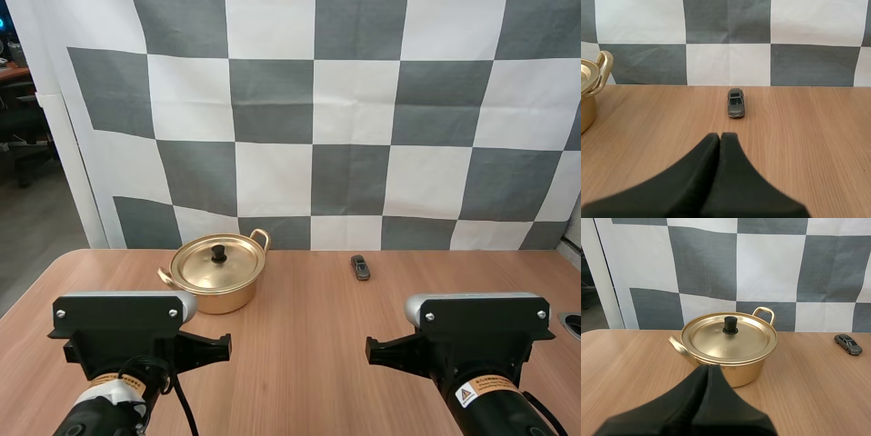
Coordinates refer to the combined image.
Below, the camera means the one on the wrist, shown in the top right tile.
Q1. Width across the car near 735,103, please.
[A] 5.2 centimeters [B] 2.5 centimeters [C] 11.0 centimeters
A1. B

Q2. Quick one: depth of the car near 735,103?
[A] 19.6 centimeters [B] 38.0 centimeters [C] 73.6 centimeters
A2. B

